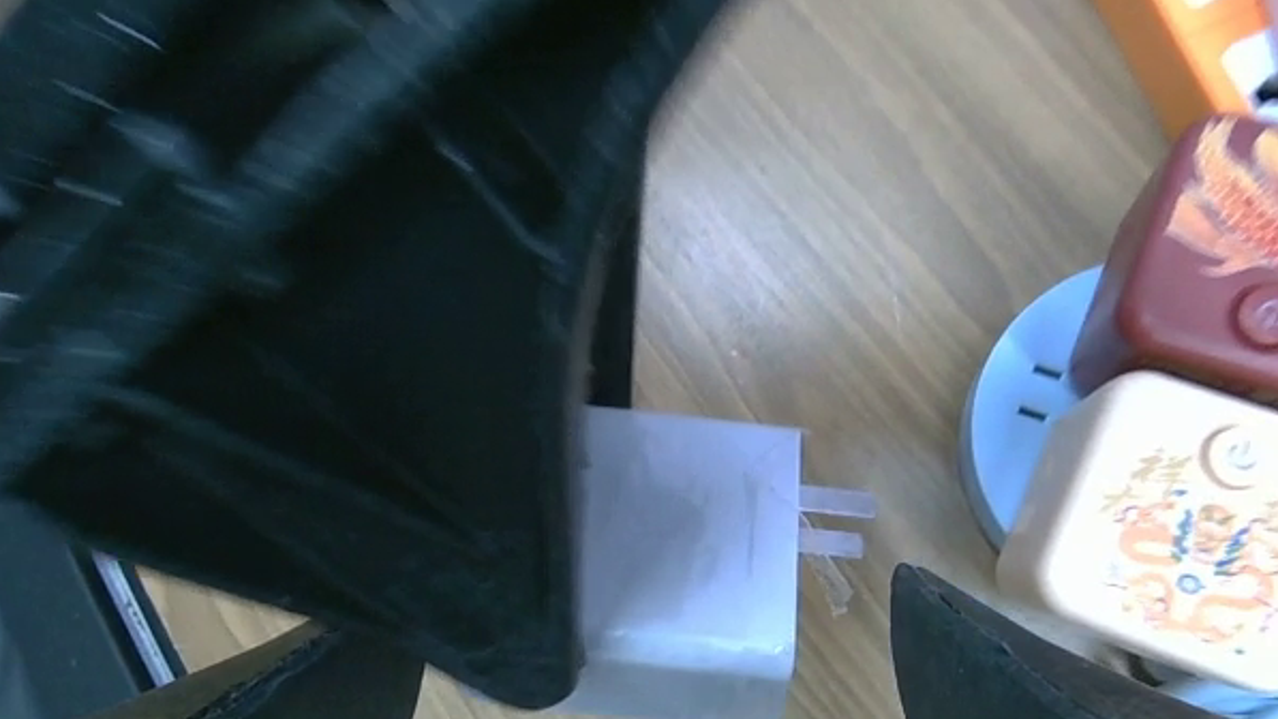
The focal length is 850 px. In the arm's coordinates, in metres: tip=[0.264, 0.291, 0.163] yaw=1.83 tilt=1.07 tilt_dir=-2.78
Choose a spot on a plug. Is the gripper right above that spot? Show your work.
Plug: pixel (694, 561)
Spot straight below the gripper: (657, 590)
Gap right in the image ≈ 0.007 m
Gap up in the image ≈ 0.004 m
Image right, in the arm's axes = (cos(yaw), sin(yaw)) = (cos(1.83), sin(1.83)) = (-0.256, 0.967)
Image up, in the arm's axes = (-sin(yaw), cos(yaw)) = (-0.967, -0.256)
Move = gap right × image right + gap up × image up = 0.007 × (-0.256, 0.967) + 0.004 × (-0.967, -0.256) = (-0.006, 0.006) m
New position = tip + move = (0.264, 0.291) + (-0.006, 0.006) = (0.258, 0.297) m
Length of the move = √((-0.006)² + 0.006²) = 0.008 m
Lined up (within 0.02 m)? 0.008 < 0.02, so yes
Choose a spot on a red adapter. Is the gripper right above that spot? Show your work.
Red adapter: pixel (1261, 262)
Spot straight below the gripper: (657, 590)
Gap right in the image ≈ 0.121 m
Gap up in the image ≈ 0.067 m
Image right, in the arm's axes = (cos(yaw), sin(yaw)) = (cos(1.83), sin(1.83)) = (-0.256, 0.967)
Image up, in the arm's axes = (-sin(yaw), cos(yaw)) = (-0.967, -0.256)
Move = gap right × image right + gap up × image up = 0.121 × (-0.256, 0.967) + 0.067 × (-0.967, -0.256) = (-0.096, 0.100) m
New position = tip + move = (0.264, 0.291) + (-0.096, 0.100) = (0.168, 0.391) m
Length of the move = √((-0.096)² + 0.100²) = 0.139 m
Lined up (within 0.02 m)? 0.139 ≥ 0.02, so no
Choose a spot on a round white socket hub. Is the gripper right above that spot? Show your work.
Round white socket hub: pixel (1009, 422)
Spot straight below the gripper: (657, 590)
Gap right in the image ≈ 0.077 m
Gap up in the image ≈ 0.050 m
Image right, in the arm's axes = (cos(yaw), sin(yaw)) = (cos(1.83), sin(1.83)) = (-0.256, 0.967)
Image up, in the arm's axes = (-sin(yaw), cos(yaw)) = (-0.967, -0.256)
Move = gap right × image right + gap up × image up = 0.077 × (-0.256, 0.967) + 0.050 × (-0.967, -0.256) = (-0.068, 0.062) m
New position = tip + move = (0.264, 0.291) + (-0.068, 0.062) = (0.196, 0.353) m
Length of the move = √((-0.068)² + 0.062²) = 0.092 m
Lined up (within 0.02 m)? 0.092 ≥ 0.02, so no
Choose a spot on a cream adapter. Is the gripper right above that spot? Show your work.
Cream adapter: pixel (1189, 529)
Spot straight below the gripper: (657, 590)
Gap right in the image ≈ 0.101 m
Gap up in the image ≈ 0.011 m
Image right, in the arm's axes = (cos(yaw), sin(yaw)) = (cos(1.83), sin(1.83)) = (-0.256, 0.967)
Image up, in the arm's axes = (-sin(yaw), cos(yaw)) = (-0.967, -0.256)
Move = gap right × image right + gap up × image up = 0.101 × (-0.256, 0.967) + 0.011 × (-0.967, -0.256) = (-0.036, 0.095) m
New position = tip + move = (0.264, 0.291) + (-0.036, 0.095) = (0.228, 0.386) m
Length of the move = √((-0.036)² + 0.095²) = 0.102 m
Lined up (within 0.02 m)? 0.102 ≥ 0.02, so no
